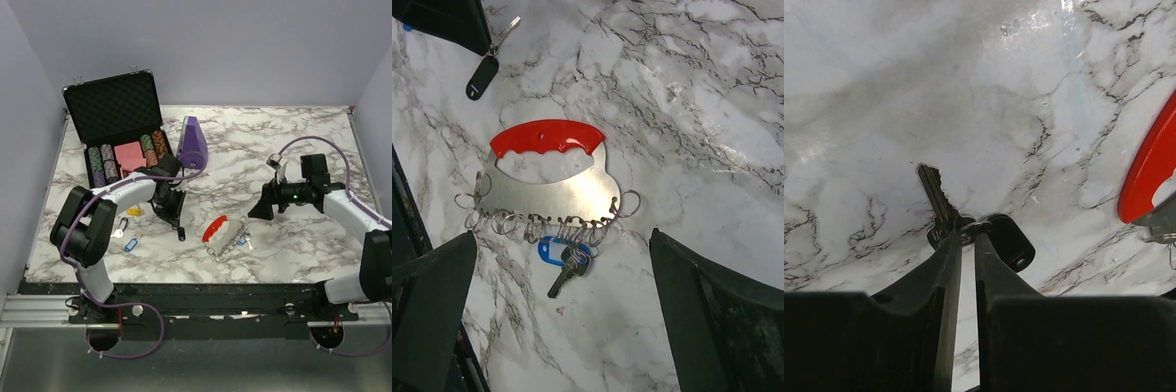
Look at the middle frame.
Estimate how much forward motion is left before the fingertips draw even with the silvery plate near 549,190. Answer in cm. A rough figure will do. Use a full sentence. -> In the pointing direction, the distance still to close between the jaws and the silvery plate near 549,190 is 10 cm.
Along the line the hand is pointing, how far ahead of the fingertips does the blue-tagged key near 561,255 lie (cm)? A rough figure will do. Use a full sentence. -> To be level with the blue-tagged key near 561,255, the gripper must still advance 5 cm.
Tell me whether the silvery plate near 549,190 is left or right of the end effector. Use a full sentence. -> To grasp the silvery plate near 549,190, the jaws have to slide left.
